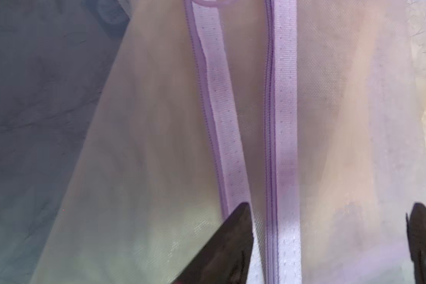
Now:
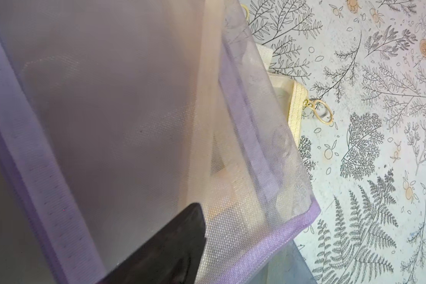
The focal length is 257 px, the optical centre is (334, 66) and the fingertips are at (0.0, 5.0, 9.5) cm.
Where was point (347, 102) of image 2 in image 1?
out of view
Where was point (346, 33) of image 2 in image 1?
out of view
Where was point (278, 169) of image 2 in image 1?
[398, 178]
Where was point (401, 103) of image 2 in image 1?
out of view
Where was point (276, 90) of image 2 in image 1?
[416, 93]
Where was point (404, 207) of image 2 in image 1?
out of view
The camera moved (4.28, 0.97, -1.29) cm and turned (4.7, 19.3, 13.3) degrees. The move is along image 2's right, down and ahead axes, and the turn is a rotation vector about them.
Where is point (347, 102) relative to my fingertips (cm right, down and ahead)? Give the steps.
Match in image 1: out of view, so can't triangulate
Depth ≈ 25.6 cm
Right of the camera ≈ 1.3 cm
Down from the camera ≈ 3.4 cm
Offset = (right, down, depth) − fingertips = (1.3, 3.4, 25.6) − (0.0, 5.0, 9.5) = (1.3, -1.6, 16.1) cm
Would the fingertips close on that exact spot? no
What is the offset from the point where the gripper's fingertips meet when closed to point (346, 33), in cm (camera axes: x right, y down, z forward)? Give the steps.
Match in image 1: out of view, so can't triangulate
Depth ≈ 27.6 cm
Right of the camera ≈ 1.3 cm
Down from the camera ≈ -3.3 cm
Offset = (right, down, depth) − fingertips = (1.3, -3.3, 27.6) − (0.0, 5.0, 9.5) = (1.3, -8.3, 18.1) cm
Would the fingertips close on that exact spot? no
